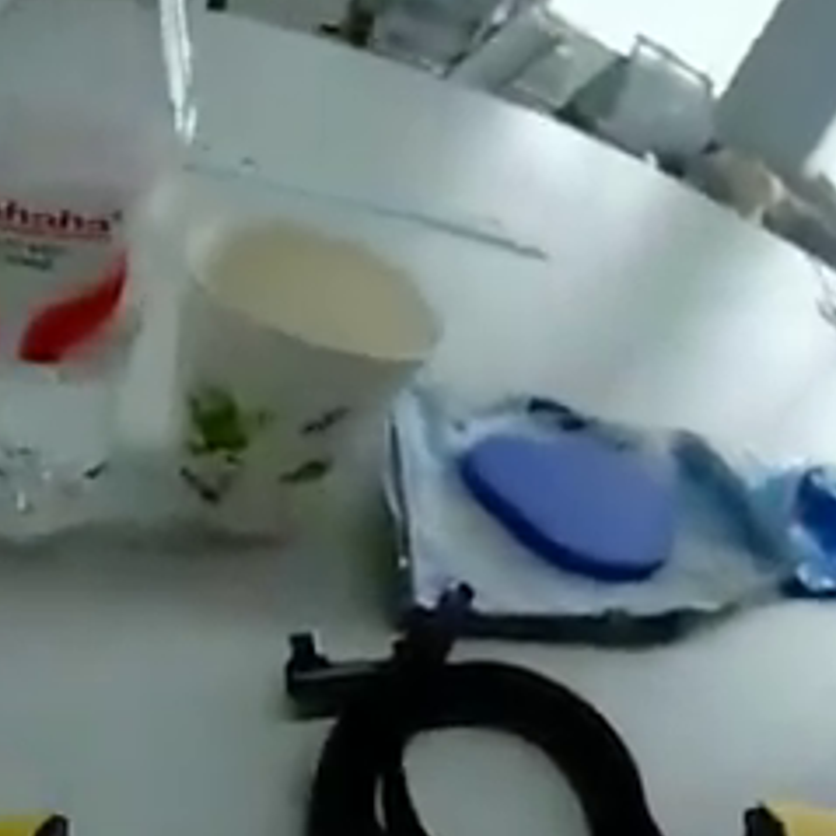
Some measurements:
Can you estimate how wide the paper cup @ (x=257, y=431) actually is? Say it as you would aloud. six centimetres
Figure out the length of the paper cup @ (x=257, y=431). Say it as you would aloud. nine centimetres
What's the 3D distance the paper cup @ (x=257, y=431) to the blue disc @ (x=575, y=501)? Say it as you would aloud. fifteen centimetres
